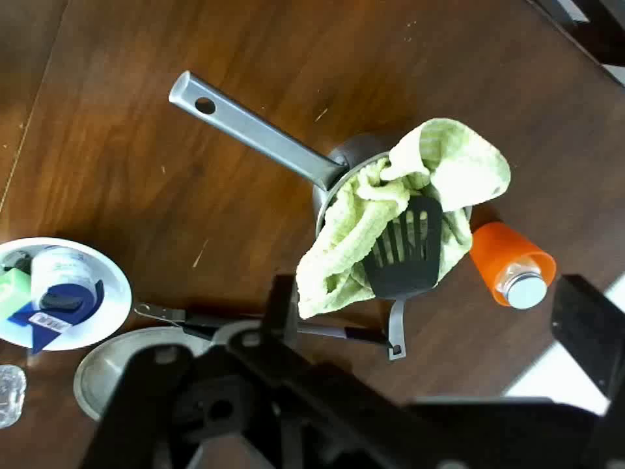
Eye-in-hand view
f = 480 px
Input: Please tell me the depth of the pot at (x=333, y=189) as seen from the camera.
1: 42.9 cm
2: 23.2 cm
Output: 1
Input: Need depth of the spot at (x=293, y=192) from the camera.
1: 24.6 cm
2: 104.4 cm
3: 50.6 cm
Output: 3
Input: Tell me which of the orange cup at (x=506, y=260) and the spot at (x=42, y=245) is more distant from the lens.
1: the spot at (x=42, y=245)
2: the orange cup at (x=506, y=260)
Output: 2
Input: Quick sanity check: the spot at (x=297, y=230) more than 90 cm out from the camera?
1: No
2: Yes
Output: 1
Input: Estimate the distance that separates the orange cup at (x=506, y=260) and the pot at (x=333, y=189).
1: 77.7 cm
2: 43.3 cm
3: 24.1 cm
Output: 3
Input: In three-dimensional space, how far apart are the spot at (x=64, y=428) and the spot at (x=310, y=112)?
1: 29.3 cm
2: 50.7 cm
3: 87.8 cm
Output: 2
